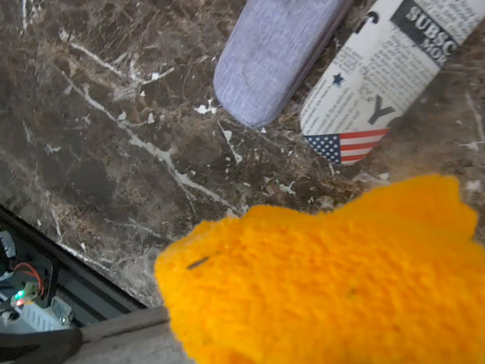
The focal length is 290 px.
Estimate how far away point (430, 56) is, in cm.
18.2
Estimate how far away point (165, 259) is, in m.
0.08
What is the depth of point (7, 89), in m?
0.37
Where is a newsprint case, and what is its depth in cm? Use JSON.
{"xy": [395, 67], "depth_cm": 18.7}
